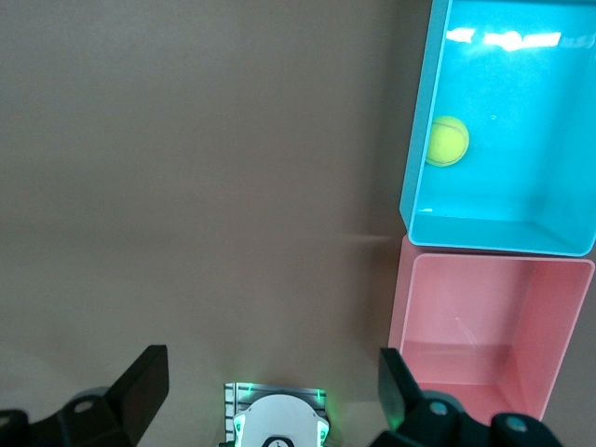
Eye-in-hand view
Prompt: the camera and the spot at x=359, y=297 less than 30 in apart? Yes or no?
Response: yes

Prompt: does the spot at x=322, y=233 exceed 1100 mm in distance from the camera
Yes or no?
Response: no

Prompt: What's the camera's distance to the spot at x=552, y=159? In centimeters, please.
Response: 51.9 cm

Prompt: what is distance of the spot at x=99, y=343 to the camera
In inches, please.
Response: 25.6 in

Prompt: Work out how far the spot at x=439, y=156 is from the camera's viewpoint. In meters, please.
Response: 0.496 m

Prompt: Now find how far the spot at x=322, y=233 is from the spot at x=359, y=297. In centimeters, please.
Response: 13.1 cm

